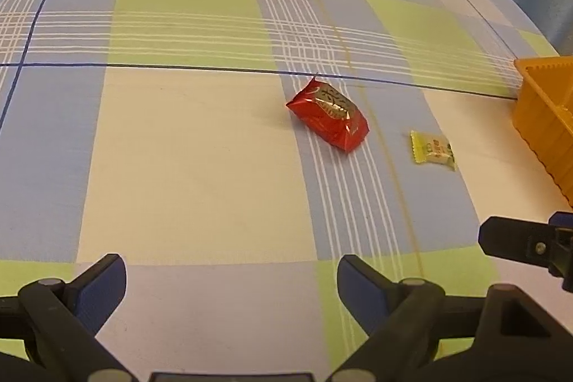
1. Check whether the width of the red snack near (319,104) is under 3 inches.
yes
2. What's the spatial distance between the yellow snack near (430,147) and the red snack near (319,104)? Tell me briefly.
roughly 4.4 inches
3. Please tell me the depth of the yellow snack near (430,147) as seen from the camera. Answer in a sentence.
Its depth is about 12.8 inches.
